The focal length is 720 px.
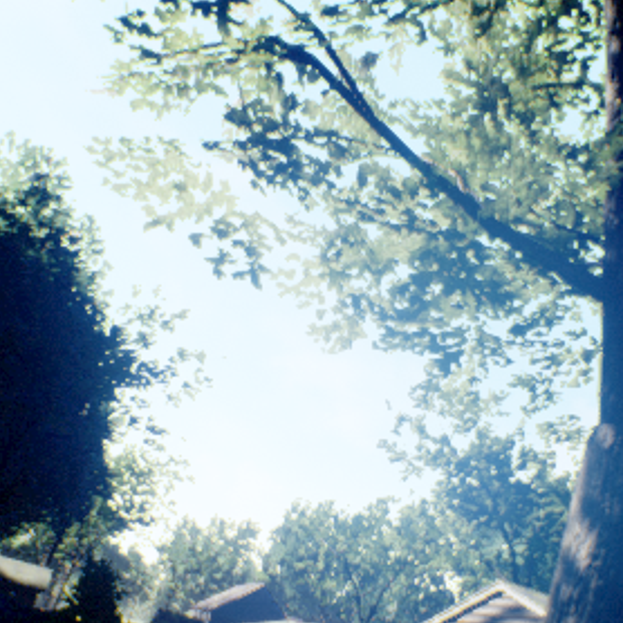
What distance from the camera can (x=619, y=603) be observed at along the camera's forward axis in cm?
418

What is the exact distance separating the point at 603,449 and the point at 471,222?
6.37ft

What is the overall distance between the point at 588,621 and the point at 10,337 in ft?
161

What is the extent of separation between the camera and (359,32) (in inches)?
156

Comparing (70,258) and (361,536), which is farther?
(361,536)

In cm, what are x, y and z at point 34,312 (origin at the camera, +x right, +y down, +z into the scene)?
(-1829, 28, 4890)

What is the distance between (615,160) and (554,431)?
42540mm

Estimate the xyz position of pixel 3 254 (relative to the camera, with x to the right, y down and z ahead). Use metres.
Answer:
(-20.10, -3.54, 48.71)

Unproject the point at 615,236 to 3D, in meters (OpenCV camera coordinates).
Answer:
(2.07, -0.50, 4.84)

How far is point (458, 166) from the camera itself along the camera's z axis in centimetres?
517

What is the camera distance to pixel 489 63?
4.21 meters

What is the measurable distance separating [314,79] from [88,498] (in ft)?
241

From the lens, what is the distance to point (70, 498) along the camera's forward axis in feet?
226

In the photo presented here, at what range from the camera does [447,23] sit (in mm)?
4360

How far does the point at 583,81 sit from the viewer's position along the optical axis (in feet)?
26.6

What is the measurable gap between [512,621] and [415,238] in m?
17.3

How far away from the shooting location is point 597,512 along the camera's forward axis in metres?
4.46

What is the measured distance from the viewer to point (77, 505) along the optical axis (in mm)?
71647

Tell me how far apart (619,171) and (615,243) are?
480mm
